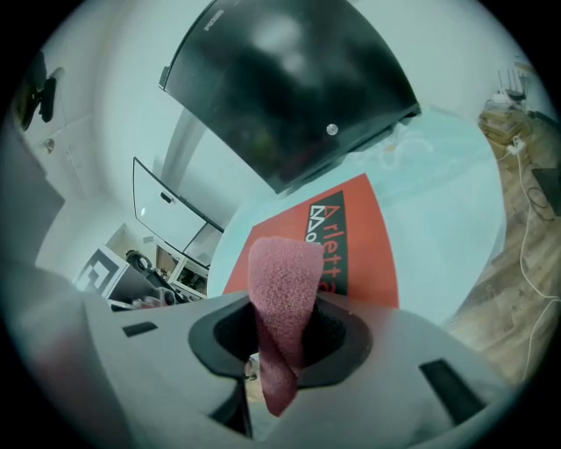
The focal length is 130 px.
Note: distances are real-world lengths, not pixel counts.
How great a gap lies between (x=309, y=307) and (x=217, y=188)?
4.256 feet

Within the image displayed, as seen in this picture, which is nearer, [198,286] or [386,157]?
[386,157]

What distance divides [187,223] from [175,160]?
0.619m

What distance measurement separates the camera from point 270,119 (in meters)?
0.224

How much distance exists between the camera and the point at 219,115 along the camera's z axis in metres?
0.228

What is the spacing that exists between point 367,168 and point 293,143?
155 mm

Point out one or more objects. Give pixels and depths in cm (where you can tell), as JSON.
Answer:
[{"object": "cloth", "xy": [282, 281], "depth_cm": 6.8}, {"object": "book", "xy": [369, 255], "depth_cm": 8.8}, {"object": "monitor", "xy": [280, 79]}]

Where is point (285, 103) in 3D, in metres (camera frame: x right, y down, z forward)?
(0.007, -0.221, 0.199)

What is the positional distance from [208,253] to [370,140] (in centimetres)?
252.6

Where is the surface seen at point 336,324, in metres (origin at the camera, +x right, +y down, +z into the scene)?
(0.027, 0.051, 0.053)

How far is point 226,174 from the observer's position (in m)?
1.037

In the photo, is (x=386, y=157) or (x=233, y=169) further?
(x=233, y=169)

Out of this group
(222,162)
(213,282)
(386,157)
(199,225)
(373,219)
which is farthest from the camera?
(199,225)

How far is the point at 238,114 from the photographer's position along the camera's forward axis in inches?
8.81

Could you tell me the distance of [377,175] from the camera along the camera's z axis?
170 millimetres

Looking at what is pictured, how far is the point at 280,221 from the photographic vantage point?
0.739 feet

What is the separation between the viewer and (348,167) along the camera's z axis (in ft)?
0.786

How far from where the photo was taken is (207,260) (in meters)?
2.346
